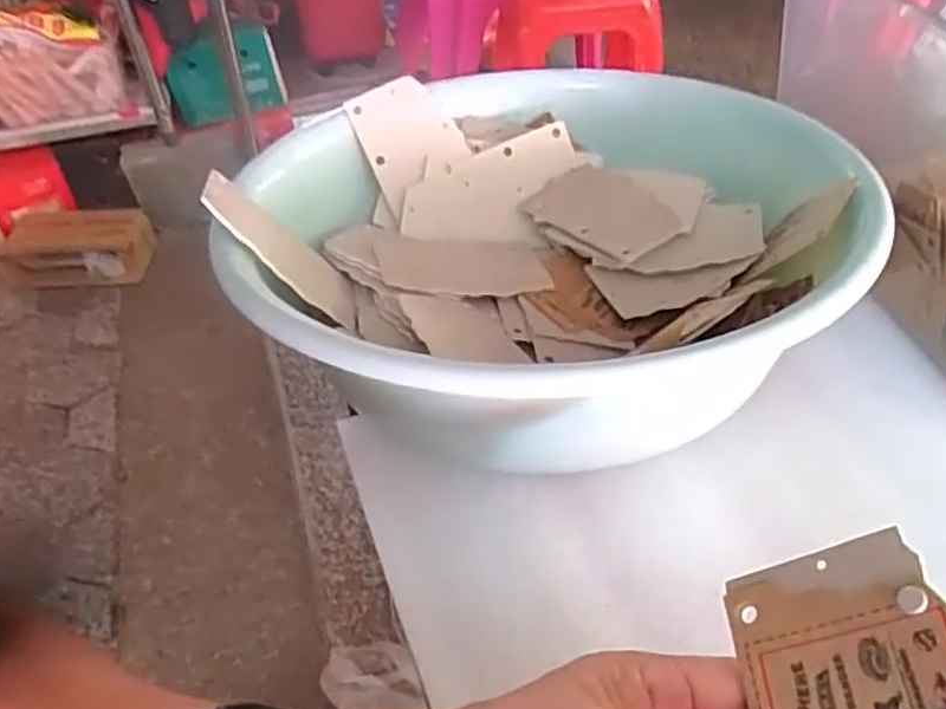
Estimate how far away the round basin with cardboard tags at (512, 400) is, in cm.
38.4
